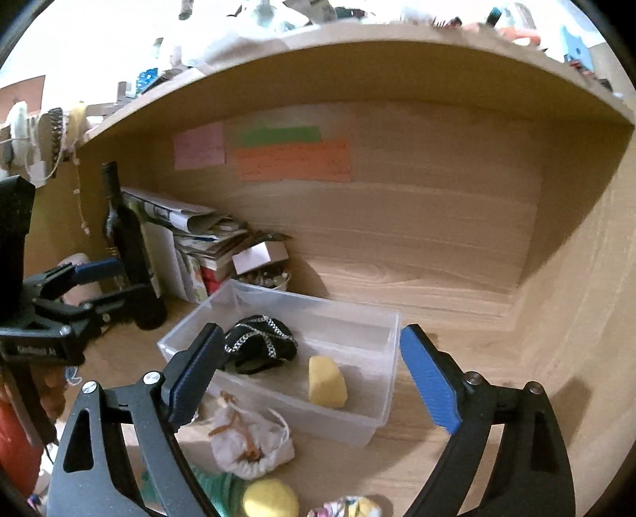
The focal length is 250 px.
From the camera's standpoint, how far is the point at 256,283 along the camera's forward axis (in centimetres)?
39.8

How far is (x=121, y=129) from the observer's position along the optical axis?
24.2cm

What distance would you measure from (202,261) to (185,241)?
0.045 meters

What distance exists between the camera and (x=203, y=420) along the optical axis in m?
0.224

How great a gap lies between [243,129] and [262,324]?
1.079 feet

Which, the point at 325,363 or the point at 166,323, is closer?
the point at 325,363

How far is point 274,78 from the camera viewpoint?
18.8 centimetres

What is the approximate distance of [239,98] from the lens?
25.4cm

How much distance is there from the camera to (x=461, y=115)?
0.251 meters

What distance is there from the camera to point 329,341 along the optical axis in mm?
348

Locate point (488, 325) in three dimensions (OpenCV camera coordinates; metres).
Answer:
(0.312, 0.108, 0.341)

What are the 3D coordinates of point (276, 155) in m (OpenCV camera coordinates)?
(-0.058, -0.180, 0.378)

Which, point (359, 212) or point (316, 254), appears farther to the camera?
point (316, 254)

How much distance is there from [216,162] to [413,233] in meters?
0.378

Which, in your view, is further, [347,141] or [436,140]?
[347,141]

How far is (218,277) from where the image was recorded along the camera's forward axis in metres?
0.397

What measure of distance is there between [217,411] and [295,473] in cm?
12.0
